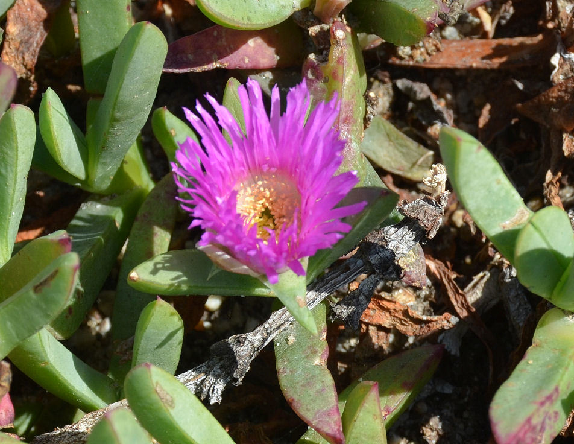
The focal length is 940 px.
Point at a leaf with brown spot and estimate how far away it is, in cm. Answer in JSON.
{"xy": [236, 49], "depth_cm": 22.1}
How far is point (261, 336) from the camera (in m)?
0.197
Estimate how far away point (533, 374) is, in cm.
18.1
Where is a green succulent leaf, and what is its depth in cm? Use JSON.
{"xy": [138, 253], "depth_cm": 21.4}
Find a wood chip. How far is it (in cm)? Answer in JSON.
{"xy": [489, 53], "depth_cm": 24.7}
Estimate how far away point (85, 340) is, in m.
0.229
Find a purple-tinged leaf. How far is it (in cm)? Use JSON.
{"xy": [347, 94], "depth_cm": 21.0}
